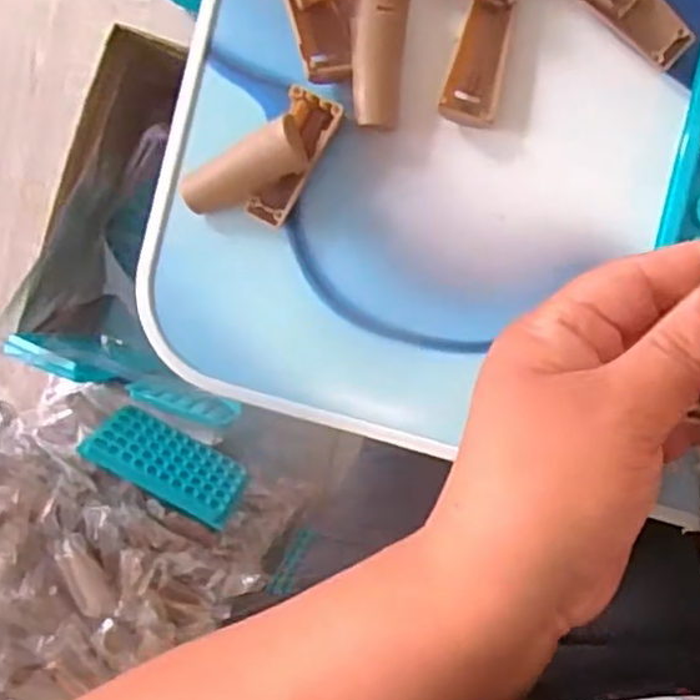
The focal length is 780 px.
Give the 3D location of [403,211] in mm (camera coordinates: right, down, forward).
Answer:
(20, -51, 291)

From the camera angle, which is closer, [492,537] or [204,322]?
[492,537]

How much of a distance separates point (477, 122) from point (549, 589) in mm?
165

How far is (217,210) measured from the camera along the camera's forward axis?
0.299m

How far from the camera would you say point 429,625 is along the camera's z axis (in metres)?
0.204

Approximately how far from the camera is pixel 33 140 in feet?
2.956

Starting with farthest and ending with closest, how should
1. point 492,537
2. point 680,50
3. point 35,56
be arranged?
point 35,56, point 680,50, point 492,537

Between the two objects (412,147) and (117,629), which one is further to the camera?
(117,629)

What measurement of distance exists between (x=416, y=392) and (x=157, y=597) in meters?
0.384

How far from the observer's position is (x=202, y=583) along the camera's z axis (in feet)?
2.013

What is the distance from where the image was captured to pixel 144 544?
1.991ft

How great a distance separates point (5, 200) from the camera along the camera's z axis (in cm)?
89.4

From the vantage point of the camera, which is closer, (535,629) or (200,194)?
(535,629)

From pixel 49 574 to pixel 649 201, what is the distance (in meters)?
0.523

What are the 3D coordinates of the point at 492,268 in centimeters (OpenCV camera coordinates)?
(5.3, -3.0, 28.6)

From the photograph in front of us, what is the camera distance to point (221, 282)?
0.990ft

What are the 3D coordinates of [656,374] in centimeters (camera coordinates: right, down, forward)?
(8.3, 0.7, 20.6)

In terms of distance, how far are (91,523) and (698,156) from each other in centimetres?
50.8

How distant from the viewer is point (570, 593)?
21.2 centimetres

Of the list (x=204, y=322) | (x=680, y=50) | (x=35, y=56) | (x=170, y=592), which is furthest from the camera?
(x=35, y=56)

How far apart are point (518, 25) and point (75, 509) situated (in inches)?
19.30

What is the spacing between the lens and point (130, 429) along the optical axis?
68.6 centimetres
